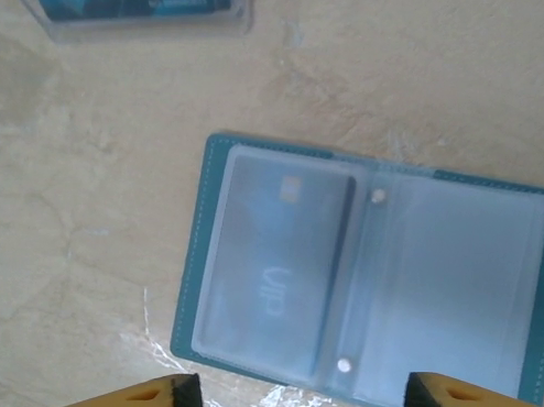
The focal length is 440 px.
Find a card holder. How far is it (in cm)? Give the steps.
Position in the image: (380, 274)
Opposite edges: (353, 403), (396, 164)
Apparent span = √((396 - 353)² + (403 - 164)²) = 243 px
Actual span ≈ 10.3 cm
Depth = focal length · actual span / apparent span = 440 · 10.3 / 243 = 18.7 cm
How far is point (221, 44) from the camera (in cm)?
20.2
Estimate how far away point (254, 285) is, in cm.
19.0
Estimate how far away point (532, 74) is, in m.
0.18
